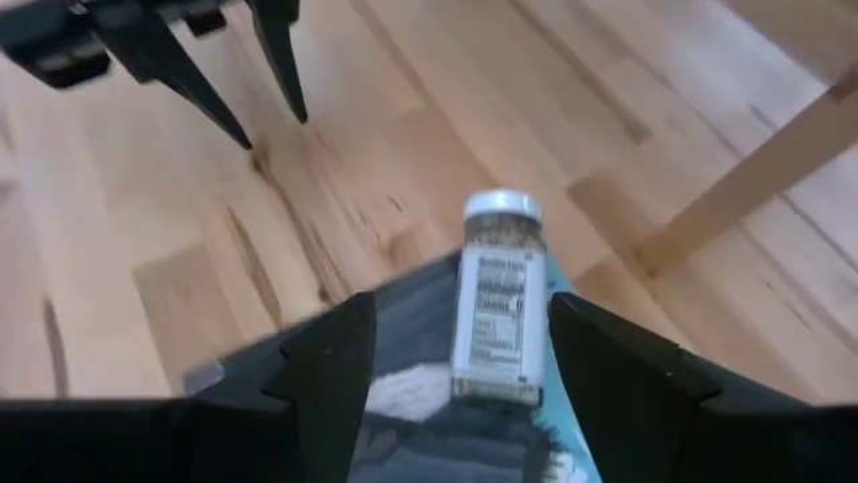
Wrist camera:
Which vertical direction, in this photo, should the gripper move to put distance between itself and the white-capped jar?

up

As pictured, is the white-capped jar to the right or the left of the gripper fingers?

right

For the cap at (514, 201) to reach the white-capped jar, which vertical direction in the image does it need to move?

down

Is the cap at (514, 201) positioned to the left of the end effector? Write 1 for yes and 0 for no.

0

